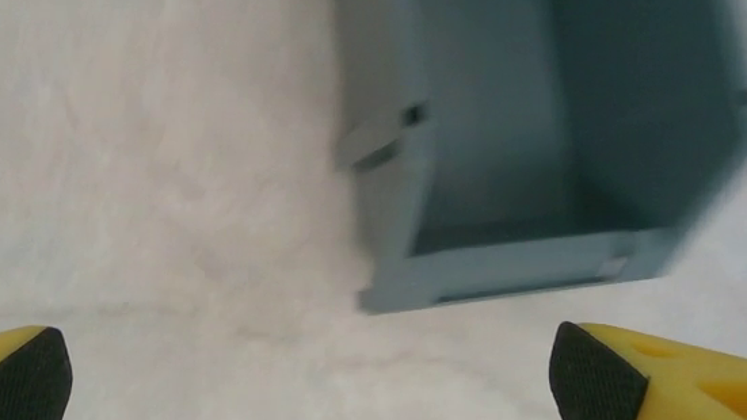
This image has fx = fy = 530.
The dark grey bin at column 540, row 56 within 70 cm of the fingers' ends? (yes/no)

yes

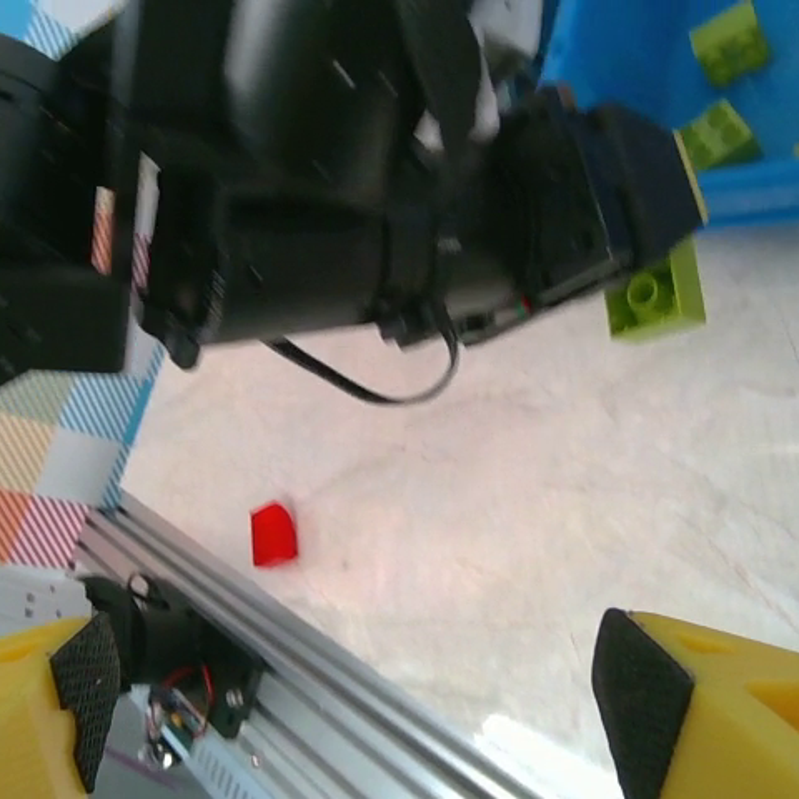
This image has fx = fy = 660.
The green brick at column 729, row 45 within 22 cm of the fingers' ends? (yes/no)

no

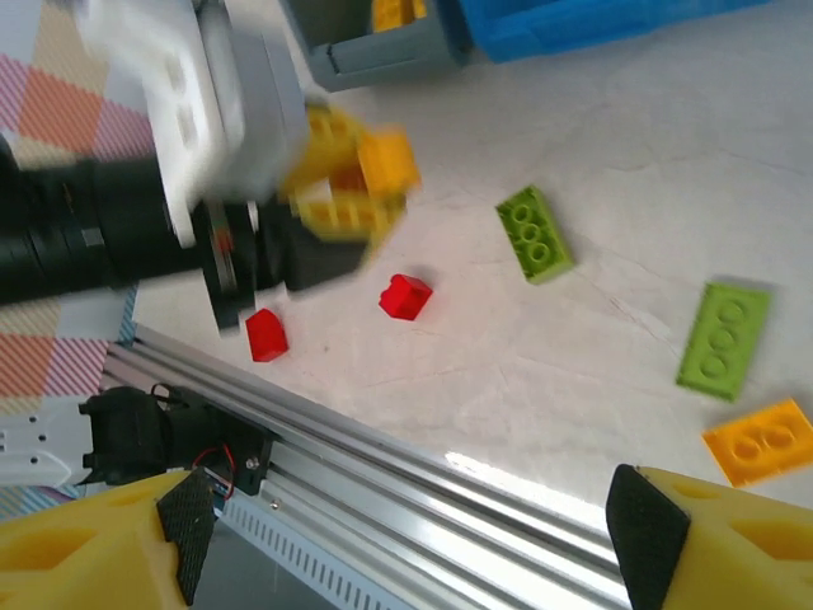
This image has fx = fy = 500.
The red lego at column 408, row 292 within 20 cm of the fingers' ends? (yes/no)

no

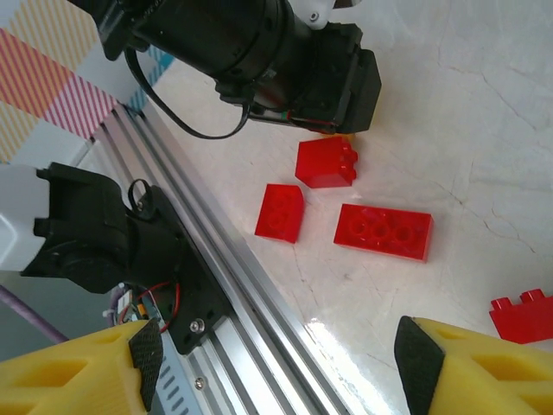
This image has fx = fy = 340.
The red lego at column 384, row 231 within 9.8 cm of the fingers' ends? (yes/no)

no

